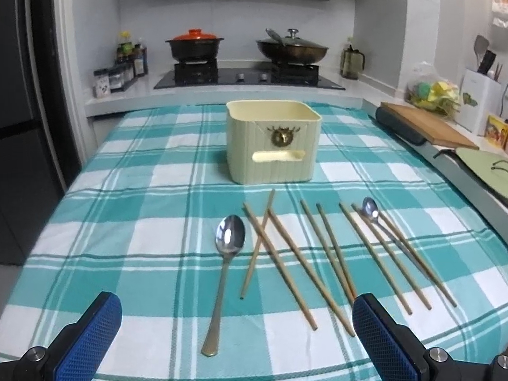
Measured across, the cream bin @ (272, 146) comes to 16.4 cm.
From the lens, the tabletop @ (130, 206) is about 44.8 cm away.
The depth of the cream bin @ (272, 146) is 45.9 cm.
